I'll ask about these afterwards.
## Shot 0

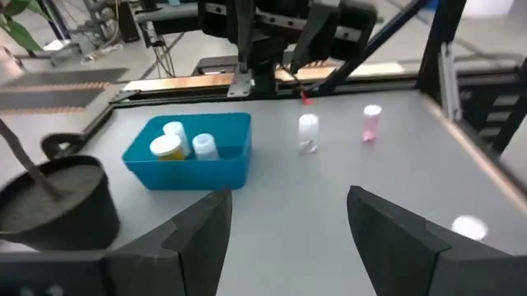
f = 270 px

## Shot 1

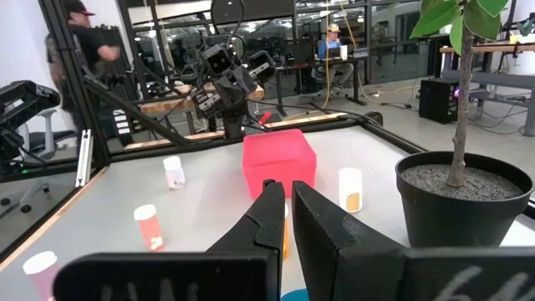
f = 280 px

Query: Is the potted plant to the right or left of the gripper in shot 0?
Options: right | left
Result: left
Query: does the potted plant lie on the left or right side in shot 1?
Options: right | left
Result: right
